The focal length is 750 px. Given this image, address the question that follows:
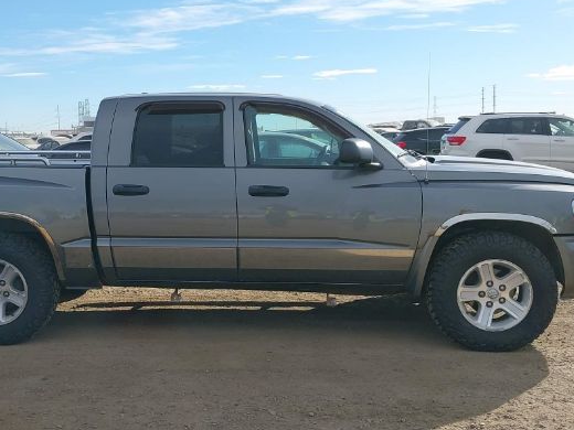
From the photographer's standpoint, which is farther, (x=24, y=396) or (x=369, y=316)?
(x=369, y=316)

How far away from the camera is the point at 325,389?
15.8ft

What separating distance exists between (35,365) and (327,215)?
7.74ft

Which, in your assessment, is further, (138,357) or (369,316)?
(369,316)

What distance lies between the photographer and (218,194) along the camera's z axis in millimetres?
5582

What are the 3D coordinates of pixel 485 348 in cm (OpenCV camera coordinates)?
(143, 97, 562)

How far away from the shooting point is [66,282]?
18.7ft

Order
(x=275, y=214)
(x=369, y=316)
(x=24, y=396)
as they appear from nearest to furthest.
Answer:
(x=24, y=396), (x=275, y=214), (x=369, y=316)

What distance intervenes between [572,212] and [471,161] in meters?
0.88

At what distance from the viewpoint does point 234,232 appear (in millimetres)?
5597

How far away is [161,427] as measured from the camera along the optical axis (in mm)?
4198

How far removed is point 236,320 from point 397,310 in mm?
1506

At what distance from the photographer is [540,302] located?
5580 mm

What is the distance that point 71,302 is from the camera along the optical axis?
23.5ft

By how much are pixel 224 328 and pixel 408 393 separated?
6.25 feet

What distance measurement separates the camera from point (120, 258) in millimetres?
5643

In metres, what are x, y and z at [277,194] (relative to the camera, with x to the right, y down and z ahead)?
(-0.07, -0.15, 5.57)

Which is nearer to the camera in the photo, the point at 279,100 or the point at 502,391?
the point at 502,391

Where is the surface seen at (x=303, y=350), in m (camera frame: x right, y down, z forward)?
(0.12, 1.00, 5.61)

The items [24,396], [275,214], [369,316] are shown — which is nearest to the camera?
[24,396]

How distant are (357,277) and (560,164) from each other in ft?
44.6

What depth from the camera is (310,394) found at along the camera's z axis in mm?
4739

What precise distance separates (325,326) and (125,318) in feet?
5.75
